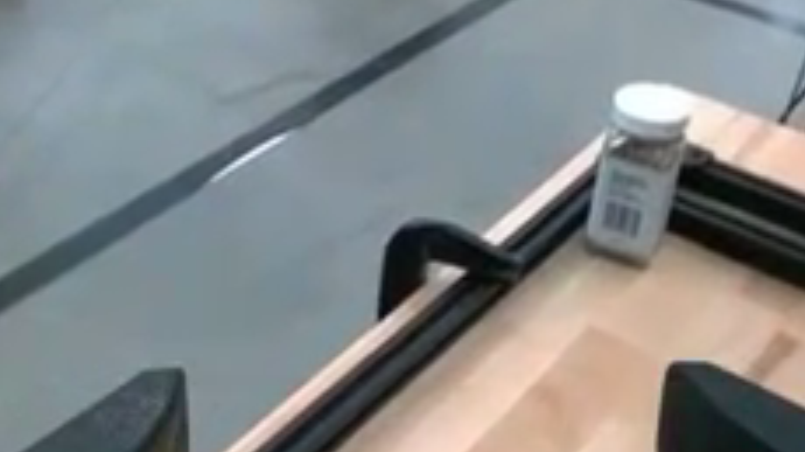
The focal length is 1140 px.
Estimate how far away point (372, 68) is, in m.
2.697
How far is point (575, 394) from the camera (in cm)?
62.3
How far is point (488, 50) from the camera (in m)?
2.780
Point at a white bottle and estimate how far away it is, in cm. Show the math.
Location: (645, 138)
Opposite edges: (617, 258), (659, 84)
Apparent size = √((659 − 617)² + (258 − 84)²) = 179 px
Real size ≈ 11.3 cm
Depth = focal length × real size / apparent size = 1140 × 11.3 / 179 = 72.0 cm
